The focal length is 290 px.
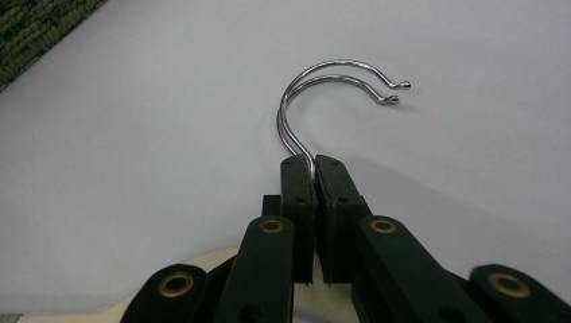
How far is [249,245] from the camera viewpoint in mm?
62

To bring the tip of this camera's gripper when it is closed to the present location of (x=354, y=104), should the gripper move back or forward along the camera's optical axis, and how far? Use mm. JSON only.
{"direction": "forward", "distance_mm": 18}

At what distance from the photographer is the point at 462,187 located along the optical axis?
106 mm

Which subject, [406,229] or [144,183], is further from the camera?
[144,183]

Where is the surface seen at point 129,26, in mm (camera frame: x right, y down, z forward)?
(-102, -88, 190)

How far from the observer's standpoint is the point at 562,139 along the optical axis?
10.6 centimetres

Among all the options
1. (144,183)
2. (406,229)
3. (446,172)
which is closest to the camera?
(406,229)

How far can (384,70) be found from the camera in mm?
136

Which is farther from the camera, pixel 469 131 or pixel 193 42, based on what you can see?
pixel 193 42

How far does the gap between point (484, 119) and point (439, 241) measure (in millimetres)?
54

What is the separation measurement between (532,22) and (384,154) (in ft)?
0.311

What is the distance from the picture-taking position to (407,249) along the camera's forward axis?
60 mm

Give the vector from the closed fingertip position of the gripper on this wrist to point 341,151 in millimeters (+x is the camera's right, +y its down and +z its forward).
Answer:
(15, -11, 9)

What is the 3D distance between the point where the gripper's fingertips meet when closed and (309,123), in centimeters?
3.0

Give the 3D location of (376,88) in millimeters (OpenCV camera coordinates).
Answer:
(41, -33, 132)

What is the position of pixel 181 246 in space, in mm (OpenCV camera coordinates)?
(-41, 34, 116)

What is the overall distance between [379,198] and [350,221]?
1.62 inches

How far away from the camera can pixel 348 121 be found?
0.127 metres

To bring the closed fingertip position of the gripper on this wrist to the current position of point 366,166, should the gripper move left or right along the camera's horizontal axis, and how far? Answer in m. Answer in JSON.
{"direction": "right", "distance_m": 0.024}

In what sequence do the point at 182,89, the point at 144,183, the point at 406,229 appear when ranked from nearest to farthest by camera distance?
the point at 406,229 → the point at 144,183 → the point at 182,89

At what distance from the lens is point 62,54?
19.0 cm

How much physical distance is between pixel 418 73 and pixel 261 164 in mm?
81

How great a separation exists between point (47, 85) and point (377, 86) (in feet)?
0.638

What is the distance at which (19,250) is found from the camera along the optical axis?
13.0 centimetres

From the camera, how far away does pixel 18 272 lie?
12.5 cm

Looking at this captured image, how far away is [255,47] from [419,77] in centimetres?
8.5

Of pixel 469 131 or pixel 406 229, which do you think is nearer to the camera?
pixel 406 229
